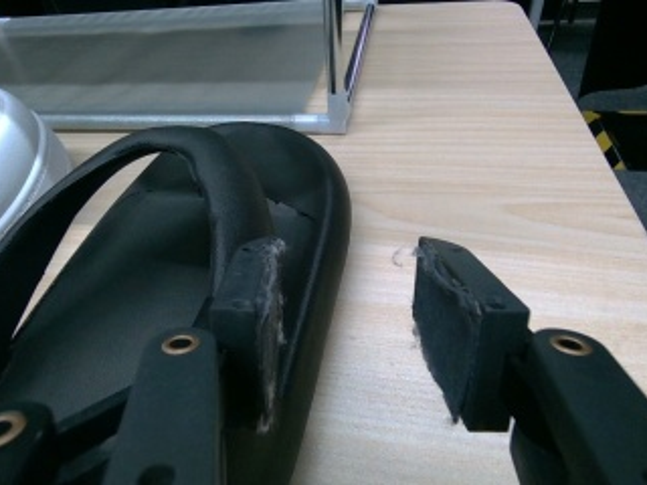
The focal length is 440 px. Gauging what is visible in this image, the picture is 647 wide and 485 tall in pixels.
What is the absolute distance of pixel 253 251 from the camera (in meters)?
0.09

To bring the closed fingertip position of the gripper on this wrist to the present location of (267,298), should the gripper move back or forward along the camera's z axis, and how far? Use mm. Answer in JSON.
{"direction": "back", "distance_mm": 36}

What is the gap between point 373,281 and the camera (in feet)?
0.62

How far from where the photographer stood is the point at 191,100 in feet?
1.05

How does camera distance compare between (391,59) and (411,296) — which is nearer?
(411,296)

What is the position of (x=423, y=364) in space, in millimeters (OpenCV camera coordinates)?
(36, 44, 158)

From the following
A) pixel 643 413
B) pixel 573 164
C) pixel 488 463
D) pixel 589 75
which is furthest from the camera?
pixel 589 75

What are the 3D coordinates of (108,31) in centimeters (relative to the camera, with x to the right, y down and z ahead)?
(-23.6, -23.2, 47.0)

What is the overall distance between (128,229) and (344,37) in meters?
0.30

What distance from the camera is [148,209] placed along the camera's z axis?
0.20 metres

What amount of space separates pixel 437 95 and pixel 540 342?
0.27 metres

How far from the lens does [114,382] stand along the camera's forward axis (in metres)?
0.13

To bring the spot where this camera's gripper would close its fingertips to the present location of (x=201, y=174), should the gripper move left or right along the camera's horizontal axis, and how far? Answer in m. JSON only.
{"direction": "left", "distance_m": 0.047}

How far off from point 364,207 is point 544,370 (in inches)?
6.49

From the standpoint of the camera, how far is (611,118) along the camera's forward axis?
135.7cm

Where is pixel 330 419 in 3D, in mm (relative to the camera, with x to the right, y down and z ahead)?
(2, 59, 146)

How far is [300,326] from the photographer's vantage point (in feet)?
0.46

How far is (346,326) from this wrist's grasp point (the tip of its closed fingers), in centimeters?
6.6

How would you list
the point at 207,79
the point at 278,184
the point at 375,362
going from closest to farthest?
the point at 375,362 < the point at 278,184 < the point at 207,79

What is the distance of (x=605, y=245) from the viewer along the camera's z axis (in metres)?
0.19

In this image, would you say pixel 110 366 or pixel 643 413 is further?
pixel 110 366

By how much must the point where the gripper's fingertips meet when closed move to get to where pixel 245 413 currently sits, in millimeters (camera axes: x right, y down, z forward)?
(-18, 23, -38)

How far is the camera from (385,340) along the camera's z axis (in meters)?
0.17

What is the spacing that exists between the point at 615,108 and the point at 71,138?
1.60m

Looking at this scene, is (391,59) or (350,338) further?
(391,59)

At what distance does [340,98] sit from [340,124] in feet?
0.05

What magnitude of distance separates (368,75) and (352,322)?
0.23 meters
